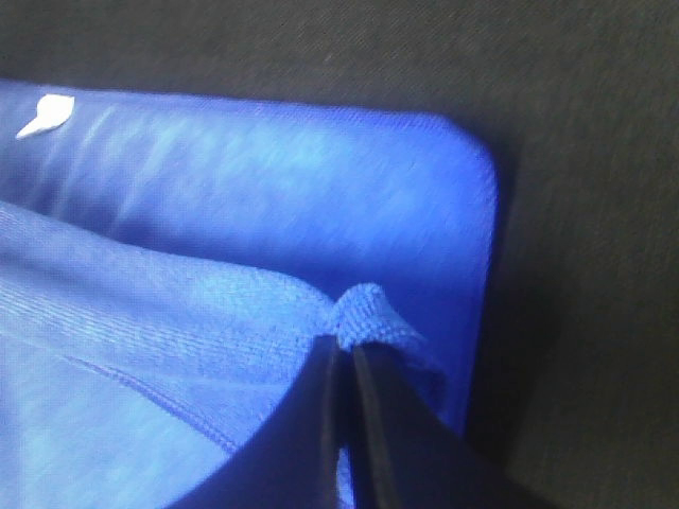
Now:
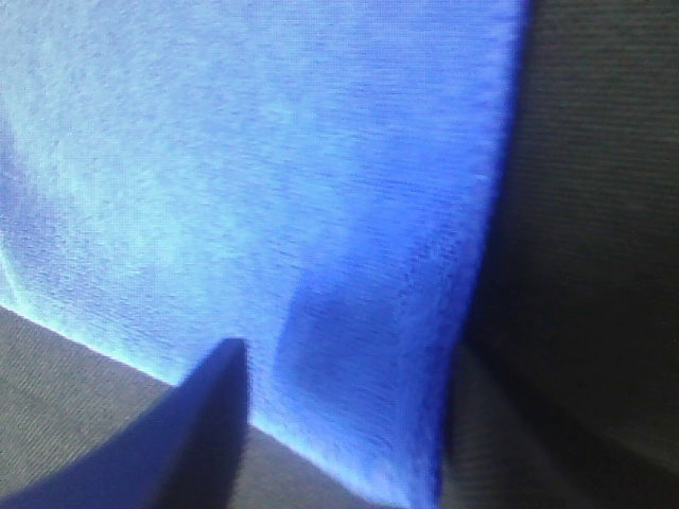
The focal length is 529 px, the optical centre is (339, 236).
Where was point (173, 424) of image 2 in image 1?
on the gripper
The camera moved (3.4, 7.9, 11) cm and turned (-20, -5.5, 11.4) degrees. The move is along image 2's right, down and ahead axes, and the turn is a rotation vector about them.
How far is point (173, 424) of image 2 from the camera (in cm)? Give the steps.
Same point in image 1: it moves with the camera, so can't triangulate
Depth: about 8.1 cm
